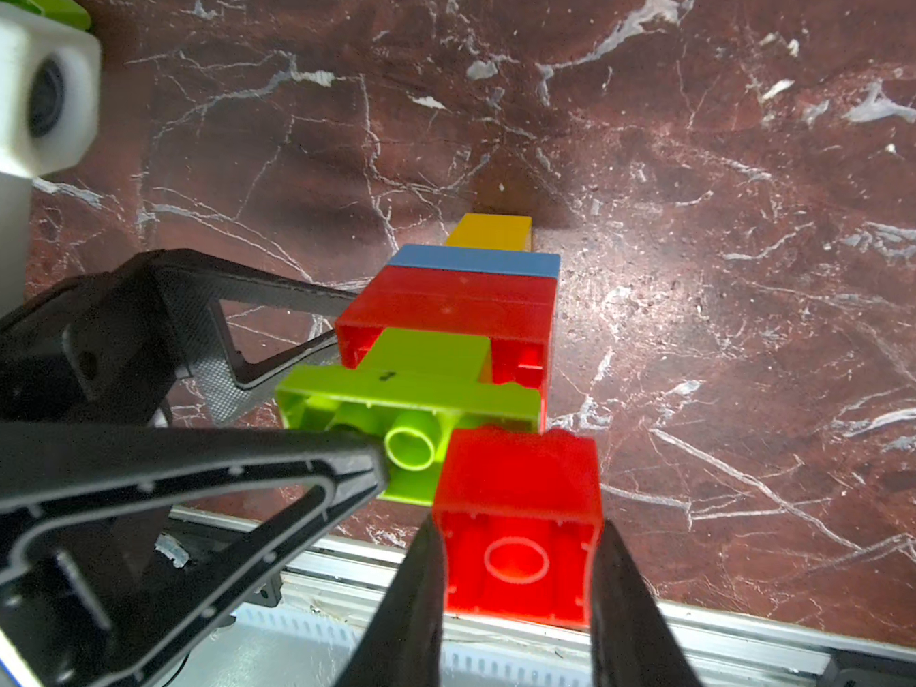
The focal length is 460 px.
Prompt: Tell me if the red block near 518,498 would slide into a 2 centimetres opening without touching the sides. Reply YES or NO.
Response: NO.

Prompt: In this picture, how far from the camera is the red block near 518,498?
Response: Roughly 3.5 inches.

